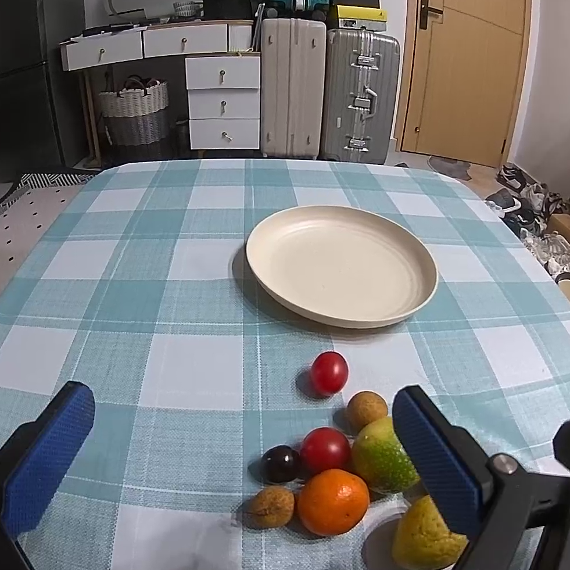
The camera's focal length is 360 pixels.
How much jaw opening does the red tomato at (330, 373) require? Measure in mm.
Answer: 31
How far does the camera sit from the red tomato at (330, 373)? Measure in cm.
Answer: 25.3
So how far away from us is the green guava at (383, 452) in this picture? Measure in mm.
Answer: 179
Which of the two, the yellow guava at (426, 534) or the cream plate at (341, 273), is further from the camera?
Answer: cream plate
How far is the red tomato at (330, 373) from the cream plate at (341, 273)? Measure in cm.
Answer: 15.0
